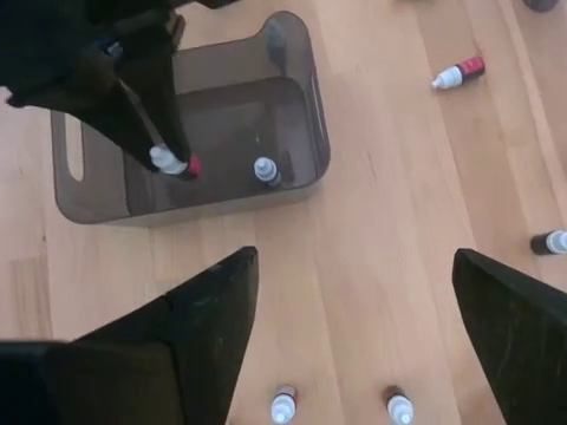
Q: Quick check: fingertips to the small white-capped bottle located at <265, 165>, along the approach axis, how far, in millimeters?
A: approx. 206 mm
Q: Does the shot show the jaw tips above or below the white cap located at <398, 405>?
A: above
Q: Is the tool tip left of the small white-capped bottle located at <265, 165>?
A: no
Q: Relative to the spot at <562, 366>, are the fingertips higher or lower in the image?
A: higher
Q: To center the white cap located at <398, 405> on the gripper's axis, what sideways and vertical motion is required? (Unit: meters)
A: right by 0.046 m, down by 0.177 m
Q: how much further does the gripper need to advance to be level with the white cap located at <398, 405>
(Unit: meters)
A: approx. 0.117 m
